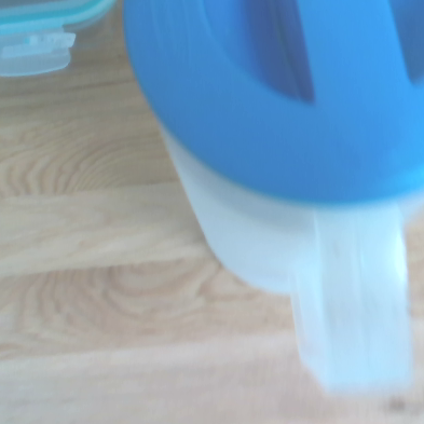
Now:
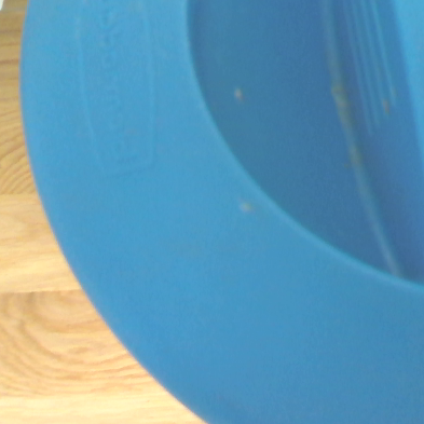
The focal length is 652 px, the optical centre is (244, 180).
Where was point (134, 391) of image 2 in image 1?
[197, 340]
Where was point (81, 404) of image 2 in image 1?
[155, 353]
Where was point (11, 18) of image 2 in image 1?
[80, 53]
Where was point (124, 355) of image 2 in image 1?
[187, 313]
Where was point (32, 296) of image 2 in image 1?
[112, 269]
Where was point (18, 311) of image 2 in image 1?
[101, 282]
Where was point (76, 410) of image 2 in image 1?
[152, 358]
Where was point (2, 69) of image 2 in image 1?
[76, 93]
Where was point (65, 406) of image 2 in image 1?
[143, 355]
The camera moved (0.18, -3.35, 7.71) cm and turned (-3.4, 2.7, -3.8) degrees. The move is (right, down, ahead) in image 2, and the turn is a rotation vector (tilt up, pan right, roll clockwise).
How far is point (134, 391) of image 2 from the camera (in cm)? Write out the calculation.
Same point in image 1: (197, 340)
Lens distortion: small
Corrected for the turn = (197, 340) rotated by (3.4, -2.7, 3.8) degrees = (158, 296)
Parallax in y = 296 - 391 = -95 px
Pixels from centre = 296 - 180 = 116 px
Depth = (focal length * move down - pixels from centre * move ahead) / parallax = (652 * (-3.35) - 116 * 7.71) / (-95) = (-2184.2 - 894.36) / (-95) = -3078.56 / (-95) = 32.4 cm
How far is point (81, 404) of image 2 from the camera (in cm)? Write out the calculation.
Same point in image 1: (155, 353)
Lens distortion: small
Corrected for the turn = (155, 353) rotated by (3.4, -2.7, 3.8) degrees = (115, 306)
Parallax in y = 306 - 404 = -98 px
Pixels from centre = 306 - 180 = 126 px
Depth = (focal length * move down - pixels from centre * move ahead) / parallax = (652 * (-3.35) - 126 * 7.71) / (-98) = (-2184.2 - 971.46) / (-98) = -3155.66 / (-98) = 32.2 cm
